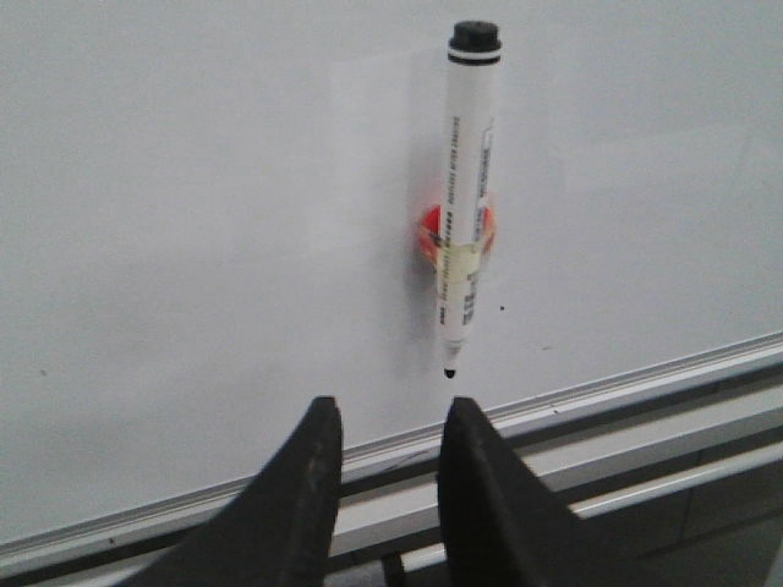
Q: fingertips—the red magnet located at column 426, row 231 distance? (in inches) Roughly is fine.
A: Around 4 inches, I'd say.
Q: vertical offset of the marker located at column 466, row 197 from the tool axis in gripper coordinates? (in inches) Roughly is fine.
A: Go 1 inch up.
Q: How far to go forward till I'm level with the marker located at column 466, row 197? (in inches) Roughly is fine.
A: 4 inches ahead.
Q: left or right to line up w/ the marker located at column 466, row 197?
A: Going by the photo, right.
